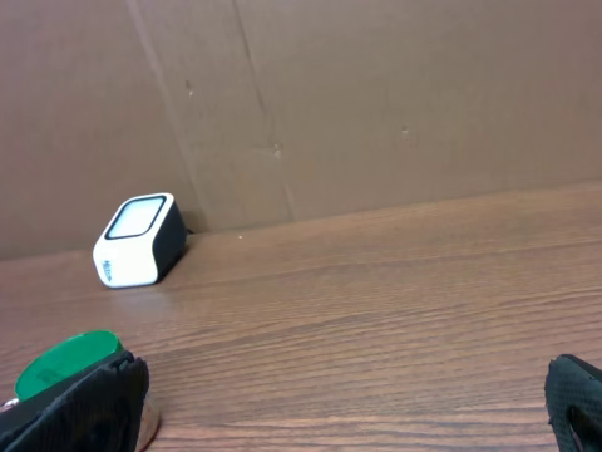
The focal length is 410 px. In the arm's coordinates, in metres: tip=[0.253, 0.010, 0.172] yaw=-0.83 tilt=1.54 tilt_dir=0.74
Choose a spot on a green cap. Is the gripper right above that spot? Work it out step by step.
Green cap: at (88, 347)
Spot straight below the gripper: below the image
Offset right in the image ≈ -0.218 m
Offset up in the image ≈ 0.156 m
Image right, in the arm's axes = (cos(yaw), sin(yaw)) = (cos(-0.83), sin(-0.83)) = (0.675, -0.738)
Image up, in the arm's axes = (-sin(yaw), cos(yaw)) = (0.738, 0.675)
Move = offset right · image right + offset up · image up = -0.218 · (0.675, -0.738) + 0.156 · (0.738, 0.675) = (-0.032, 0.266) m
Target = tip + move = (0.253, 0.010) + (-0.032, 0.266) = (0.221, 0.276) m
Length of the move = √((-0.032)² + 0.266²) = 0.268 m
Lined up (within 0.02 m)? 0.268 ≥ 0.02, so no
